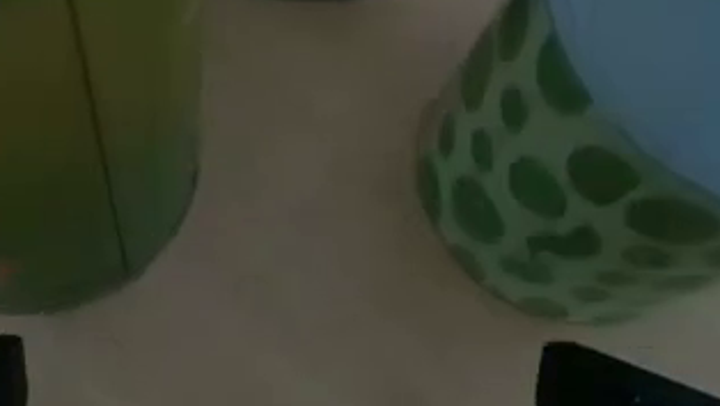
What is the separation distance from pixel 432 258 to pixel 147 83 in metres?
0.083

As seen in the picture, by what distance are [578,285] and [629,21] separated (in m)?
0.044

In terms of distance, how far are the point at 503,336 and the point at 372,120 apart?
0.051 metres

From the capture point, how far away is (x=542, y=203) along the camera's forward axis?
12.1cm

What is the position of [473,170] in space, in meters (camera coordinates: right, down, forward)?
(0.019, -0.005, 0.133)

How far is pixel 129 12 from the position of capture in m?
0.070

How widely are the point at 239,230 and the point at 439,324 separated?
4.3 centimetres

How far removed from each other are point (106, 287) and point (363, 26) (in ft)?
0.268

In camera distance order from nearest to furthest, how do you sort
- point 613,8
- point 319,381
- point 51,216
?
point 51,216, point 613,8, point 319,381

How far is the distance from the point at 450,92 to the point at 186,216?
2.20 inches

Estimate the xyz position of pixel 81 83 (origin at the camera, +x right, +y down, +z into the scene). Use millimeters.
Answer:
(-28, -12, 73)

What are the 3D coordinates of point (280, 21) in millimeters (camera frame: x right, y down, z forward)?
(-18, -40, 166)

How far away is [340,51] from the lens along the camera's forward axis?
0.166 m

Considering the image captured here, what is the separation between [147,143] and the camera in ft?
0.315

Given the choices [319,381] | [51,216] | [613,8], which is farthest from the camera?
[319,381]

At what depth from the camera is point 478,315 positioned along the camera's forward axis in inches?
5.91

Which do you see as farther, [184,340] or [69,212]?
[184,340]

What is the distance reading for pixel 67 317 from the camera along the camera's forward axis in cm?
13.1

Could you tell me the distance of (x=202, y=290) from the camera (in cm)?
13.9

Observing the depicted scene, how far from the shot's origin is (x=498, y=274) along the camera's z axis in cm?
14.4

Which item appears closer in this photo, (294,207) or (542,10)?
(542,10)

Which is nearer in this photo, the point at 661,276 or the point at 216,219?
the point at 661,276

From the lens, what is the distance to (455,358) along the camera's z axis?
146mm
